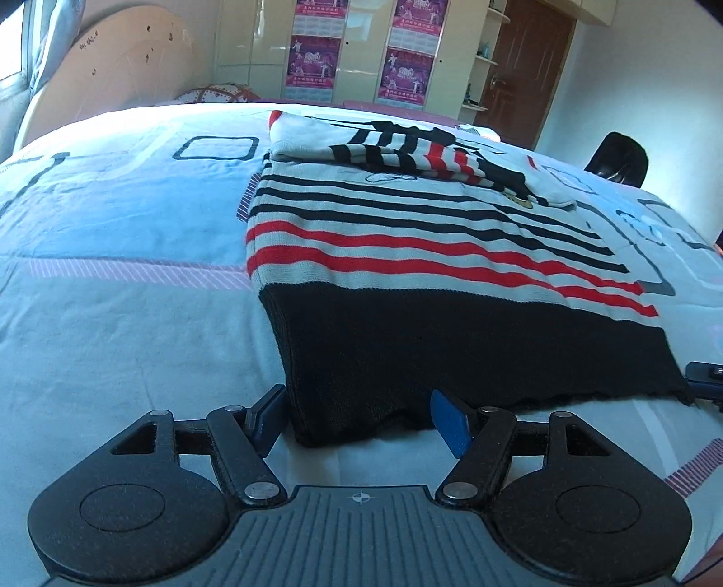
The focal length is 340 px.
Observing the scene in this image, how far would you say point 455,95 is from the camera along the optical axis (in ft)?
7.757

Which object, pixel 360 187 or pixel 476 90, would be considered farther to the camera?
pixel 476 90

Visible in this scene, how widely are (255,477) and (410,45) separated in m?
2.949

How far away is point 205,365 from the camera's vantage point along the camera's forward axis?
159 millimetres

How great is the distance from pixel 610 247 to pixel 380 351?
0.412 meters

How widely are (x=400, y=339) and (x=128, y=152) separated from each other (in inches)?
17.80

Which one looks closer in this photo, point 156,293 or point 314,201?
point 156,293

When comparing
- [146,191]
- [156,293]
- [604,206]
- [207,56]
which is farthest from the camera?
[207,56]

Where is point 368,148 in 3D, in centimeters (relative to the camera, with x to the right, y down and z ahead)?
(0.7, -19.2, 36.3)

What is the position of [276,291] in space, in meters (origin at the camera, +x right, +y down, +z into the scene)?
(-0.050, -0.012, 0.192)

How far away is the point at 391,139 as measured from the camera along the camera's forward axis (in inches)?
17.49

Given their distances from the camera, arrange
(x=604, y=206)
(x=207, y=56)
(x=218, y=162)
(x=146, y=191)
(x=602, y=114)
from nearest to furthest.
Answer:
(x=146, y=191) < (x=218, y=162) < (x=604, y=206) < (x=207, y=56) < (x=602, y=114)

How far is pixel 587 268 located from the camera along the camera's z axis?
0.309m

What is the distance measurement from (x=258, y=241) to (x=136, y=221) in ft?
0.411

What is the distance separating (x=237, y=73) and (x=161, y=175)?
2.617m

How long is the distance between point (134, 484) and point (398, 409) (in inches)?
4.79

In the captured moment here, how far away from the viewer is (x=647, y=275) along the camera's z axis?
353 millimetres

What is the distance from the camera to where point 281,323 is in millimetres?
178

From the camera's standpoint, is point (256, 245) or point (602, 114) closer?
point (256, 245)

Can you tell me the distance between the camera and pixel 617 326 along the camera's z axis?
0.798ft

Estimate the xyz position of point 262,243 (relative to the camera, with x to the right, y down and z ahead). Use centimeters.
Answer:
(-6.9, -4.8, 22.2)

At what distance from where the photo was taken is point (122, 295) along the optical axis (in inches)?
6.96

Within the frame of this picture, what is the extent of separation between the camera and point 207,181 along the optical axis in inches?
11.80
